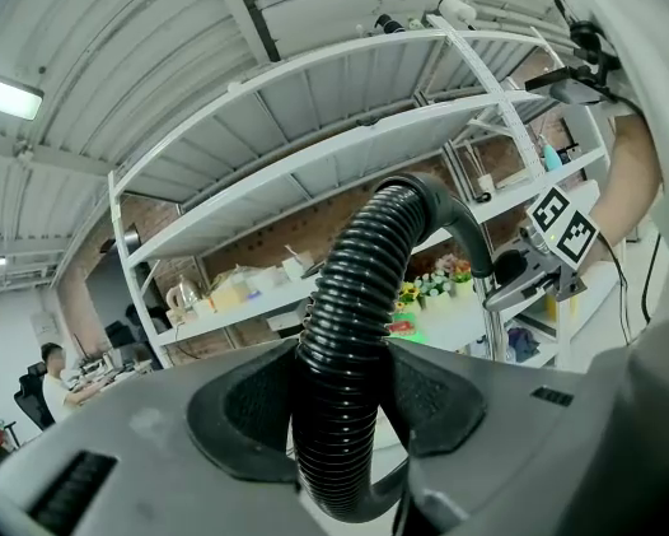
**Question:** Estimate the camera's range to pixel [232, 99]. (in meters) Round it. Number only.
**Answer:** 0.56

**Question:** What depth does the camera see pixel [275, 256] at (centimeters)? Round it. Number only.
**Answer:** 133

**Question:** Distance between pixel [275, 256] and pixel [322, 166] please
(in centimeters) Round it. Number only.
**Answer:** 78

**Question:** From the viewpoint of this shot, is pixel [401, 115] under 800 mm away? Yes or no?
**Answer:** Yes

